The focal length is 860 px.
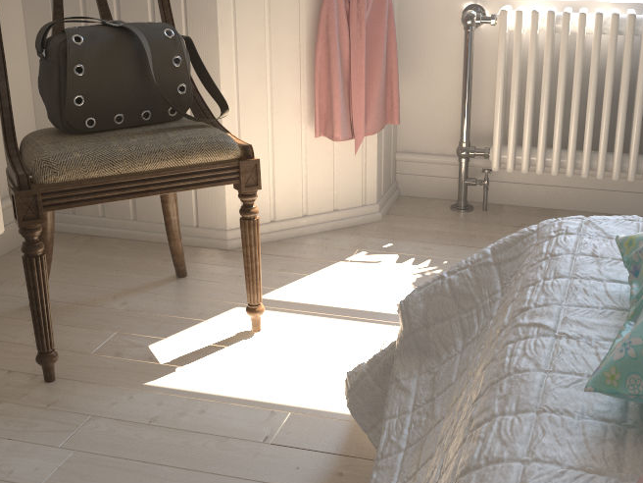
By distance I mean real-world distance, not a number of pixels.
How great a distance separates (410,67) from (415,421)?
190 centimetres

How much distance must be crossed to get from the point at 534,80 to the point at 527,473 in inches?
82.9

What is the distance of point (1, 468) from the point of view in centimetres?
160

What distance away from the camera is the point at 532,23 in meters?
2.57

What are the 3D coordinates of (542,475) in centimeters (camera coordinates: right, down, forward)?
(18, 19, 71)

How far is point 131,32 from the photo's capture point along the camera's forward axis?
6.23 ft

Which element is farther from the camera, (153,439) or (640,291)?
(153,439)

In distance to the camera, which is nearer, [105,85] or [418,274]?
[105,85]

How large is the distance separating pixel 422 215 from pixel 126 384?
51.1 inches

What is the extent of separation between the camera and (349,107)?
259 centimetres

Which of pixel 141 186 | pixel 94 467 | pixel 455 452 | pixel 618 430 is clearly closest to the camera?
pixel 618 430

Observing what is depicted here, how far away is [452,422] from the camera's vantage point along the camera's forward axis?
104 centimetres

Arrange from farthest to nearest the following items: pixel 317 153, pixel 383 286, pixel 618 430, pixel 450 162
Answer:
pixel 450 162 → pixel 317 153 → pixel 383 286 → pixel 618 430

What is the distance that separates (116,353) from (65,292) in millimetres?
402

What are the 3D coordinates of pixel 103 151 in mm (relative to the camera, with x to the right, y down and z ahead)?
(-450, -187, 1818)

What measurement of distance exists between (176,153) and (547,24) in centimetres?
130

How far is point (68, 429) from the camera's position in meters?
1.71

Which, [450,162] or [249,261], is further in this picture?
[450,162]

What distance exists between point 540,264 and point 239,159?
3.13 ft

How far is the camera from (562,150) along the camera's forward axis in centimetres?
274

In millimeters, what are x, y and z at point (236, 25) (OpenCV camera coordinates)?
(-235, -601, 2397)

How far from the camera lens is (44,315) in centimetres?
183

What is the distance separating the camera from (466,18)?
2675 millimetres
